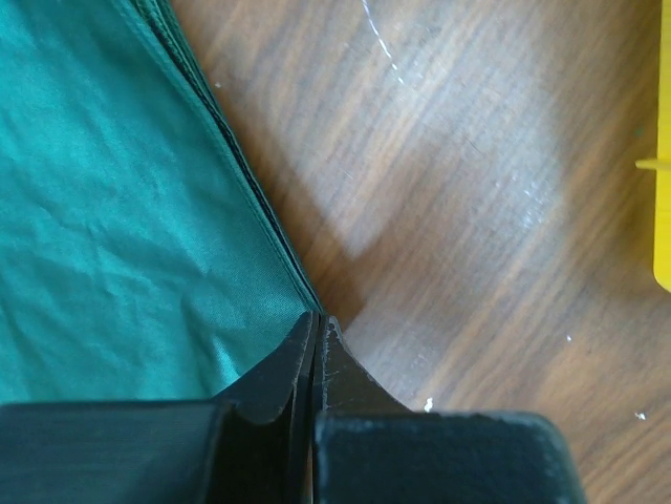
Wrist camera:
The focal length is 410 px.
The spot at pixel (x=241, y=212) is farther from the camera than the spot at pixel (x=464, y=29) by 3.0 centimeters.
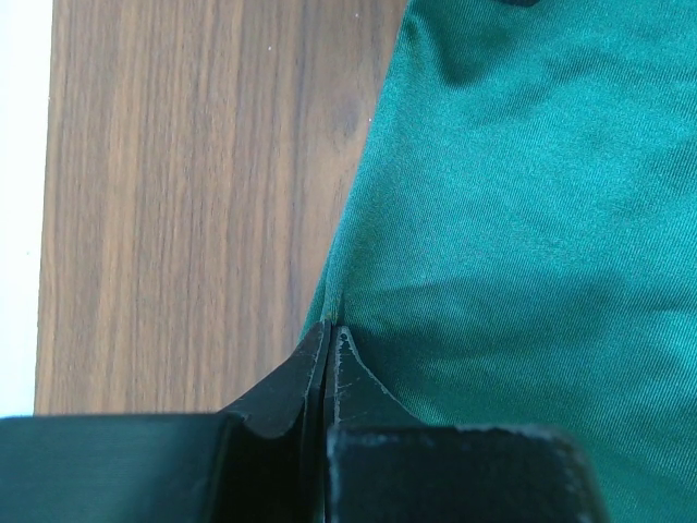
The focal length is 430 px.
The spot at pixel (x=39, y=394) is farther from the camera than the spot at pixel (x=353, y=258) by 7.1 centimeters.
